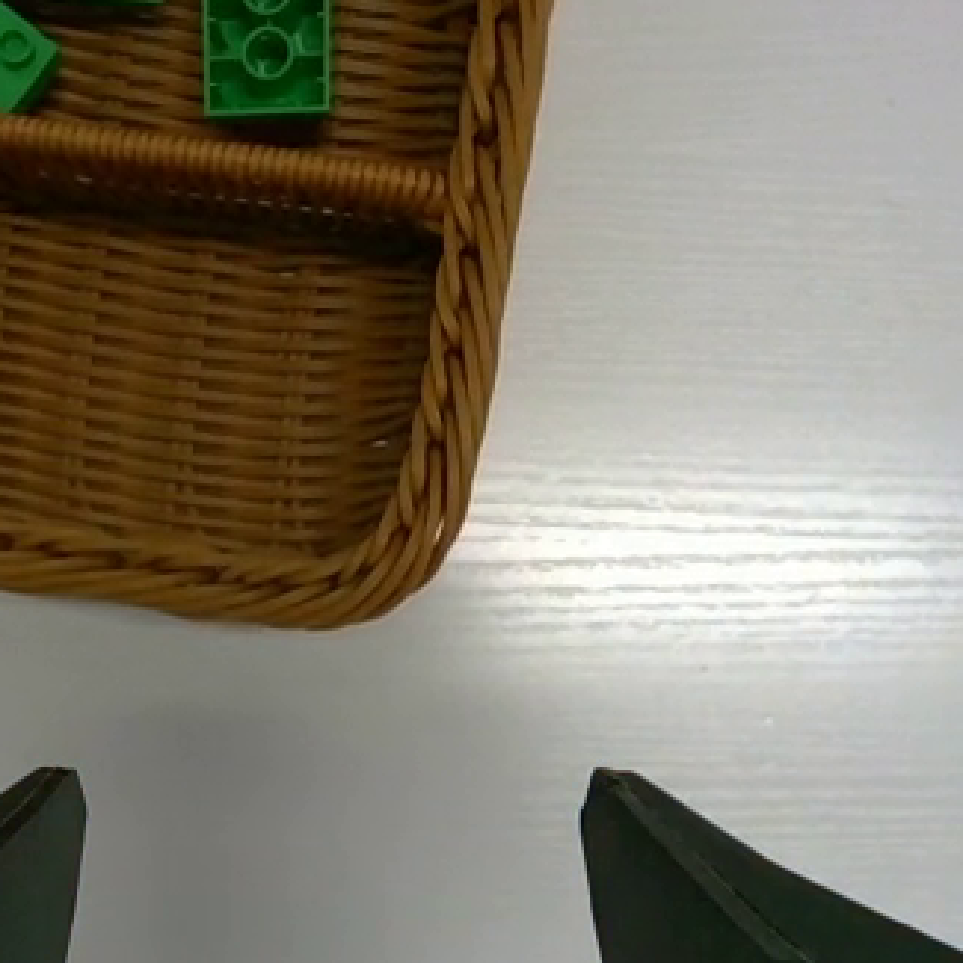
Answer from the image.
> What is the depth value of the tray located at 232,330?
~31.8 centimeters
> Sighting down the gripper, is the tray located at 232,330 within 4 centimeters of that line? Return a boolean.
false
